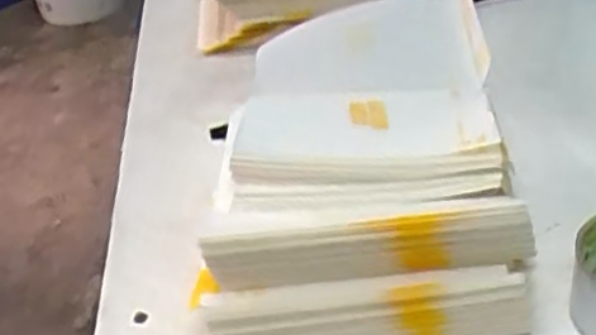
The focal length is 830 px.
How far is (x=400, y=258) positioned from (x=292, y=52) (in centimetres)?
26.2

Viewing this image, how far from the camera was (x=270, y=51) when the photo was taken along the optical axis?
2.194 ft

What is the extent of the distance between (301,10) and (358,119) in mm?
299

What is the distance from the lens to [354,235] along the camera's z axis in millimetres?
437

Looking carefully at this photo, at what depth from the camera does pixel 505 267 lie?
44.7 cm

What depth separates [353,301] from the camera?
1.467ft

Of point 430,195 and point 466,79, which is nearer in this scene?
point 430,195

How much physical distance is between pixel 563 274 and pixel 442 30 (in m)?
0.213

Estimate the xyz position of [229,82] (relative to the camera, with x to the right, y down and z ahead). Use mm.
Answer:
(-62, -79, 784)

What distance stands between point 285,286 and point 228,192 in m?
0.077

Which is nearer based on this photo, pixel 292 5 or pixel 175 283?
pixel 175 283

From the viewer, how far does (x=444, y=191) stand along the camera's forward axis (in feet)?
1.574

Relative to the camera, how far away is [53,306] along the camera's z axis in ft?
5.464

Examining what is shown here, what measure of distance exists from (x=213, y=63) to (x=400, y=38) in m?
0.261

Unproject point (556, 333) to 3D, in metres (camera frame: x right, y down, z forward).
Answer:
(0.149, 0.096, 0.468)

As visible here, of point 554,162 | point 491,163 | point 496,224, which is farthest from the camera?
point 554,162

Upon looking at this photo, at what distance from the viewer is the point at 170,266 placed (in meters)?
0.556

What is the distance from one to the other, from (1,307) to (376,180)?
4.686 feet

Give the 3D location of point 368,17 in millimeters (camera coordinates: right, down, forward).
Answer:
(56, -118, 656)

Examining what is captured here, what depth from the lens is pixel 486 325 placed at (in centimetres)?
45.3

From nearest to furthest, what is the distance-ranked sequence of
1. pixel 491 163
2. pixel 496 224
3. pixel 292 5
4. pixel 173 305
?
1. pixel 496 224
2. pixel 491 163
3. pixel 173 305
4. pixel 292 5

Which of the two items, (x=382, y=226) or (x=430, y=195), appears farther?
(x=430, y=195)

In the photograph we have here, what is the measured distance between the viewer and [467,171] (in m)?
0.476
